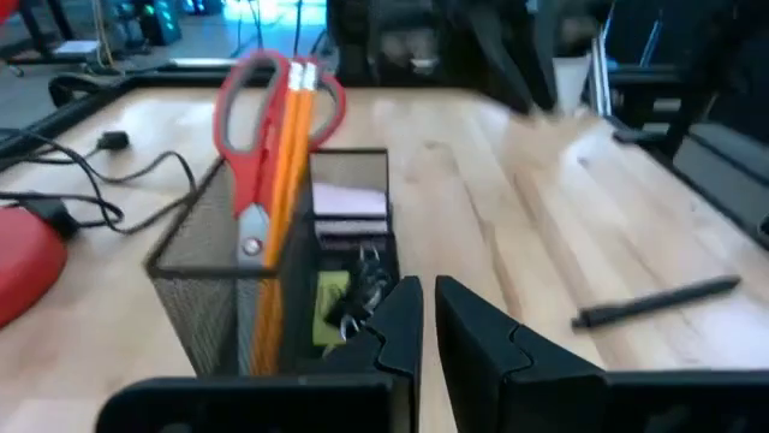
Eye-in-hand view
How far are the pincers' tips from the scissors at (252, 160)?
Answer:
Looks like 14.5 centimeters.
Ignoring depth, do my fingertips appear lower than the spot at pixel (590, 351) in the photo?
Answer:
No.
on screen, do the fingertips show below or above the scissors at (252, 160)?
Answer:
The fingertips appear below the scissors at (252, 160) in the 2D image.
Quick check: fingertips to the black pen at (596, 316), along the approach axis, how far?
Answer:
12.4 centimeters from the fingertips.
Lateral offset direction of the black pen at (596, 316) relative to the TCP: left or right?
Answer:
Right.
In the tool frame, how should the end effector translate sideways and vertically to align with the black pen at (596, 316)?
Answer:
Shift 12.9 centimeters right and 9.3 centimeters down.
